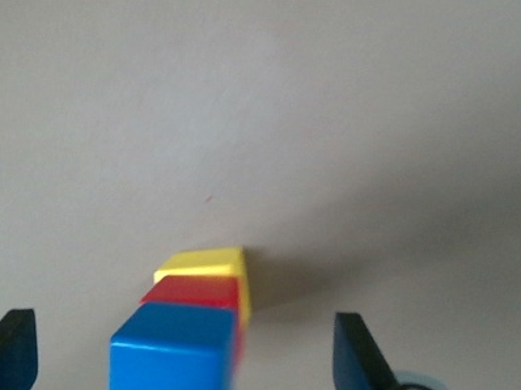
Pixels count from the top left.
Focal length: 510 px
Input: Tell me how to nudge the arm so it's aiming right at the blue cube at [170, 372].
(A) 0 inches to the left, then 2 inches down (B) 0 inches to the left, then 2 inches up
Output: A
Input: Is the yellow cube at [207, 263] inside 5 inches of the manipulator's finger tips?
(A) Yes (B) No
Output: B
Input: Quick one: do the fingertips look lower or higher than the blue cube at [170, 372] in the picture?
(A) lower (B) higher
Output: B
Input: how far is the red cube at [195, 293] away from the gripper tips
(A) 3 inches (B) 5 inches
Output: B
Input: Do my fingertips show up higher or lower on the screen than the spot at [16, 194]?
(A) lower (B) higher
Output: A
